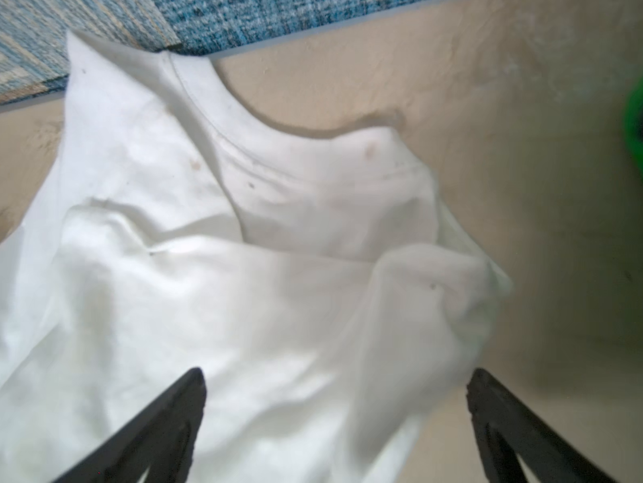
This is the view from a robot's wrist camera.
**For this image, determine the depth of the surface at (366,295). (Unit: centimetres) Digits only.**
13.6

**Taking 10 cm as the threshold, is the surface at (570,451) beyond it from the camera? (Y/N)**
N

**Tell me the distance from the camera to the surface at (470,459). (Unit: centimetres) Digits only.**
11.5

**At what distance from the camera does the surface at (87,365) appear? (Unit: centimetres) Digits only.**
15.3

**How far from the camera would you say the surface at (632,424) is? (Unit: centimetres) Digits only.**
10.4

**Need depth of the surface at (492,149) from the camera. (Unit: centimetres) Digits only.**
13.7

